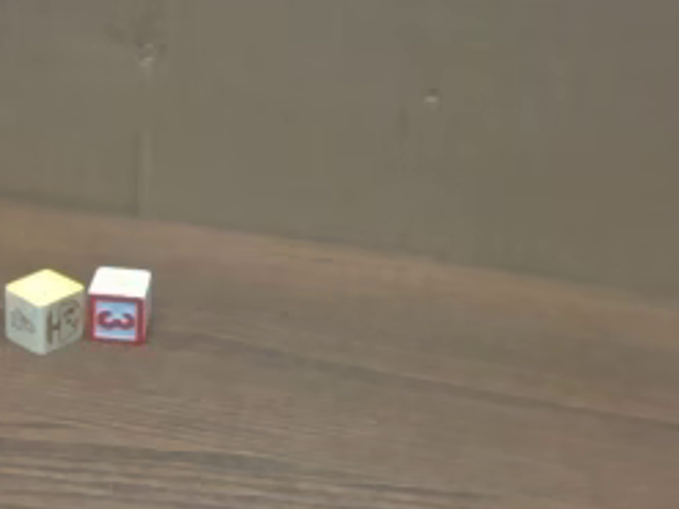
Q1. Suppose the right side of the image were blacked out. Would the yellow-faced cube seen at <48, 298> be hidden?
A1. no

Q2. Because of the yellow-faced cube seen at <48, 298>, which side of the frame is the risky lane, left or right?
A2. left

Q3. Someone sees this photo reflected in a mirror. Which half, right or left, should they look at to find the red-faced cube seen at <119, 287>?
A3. right

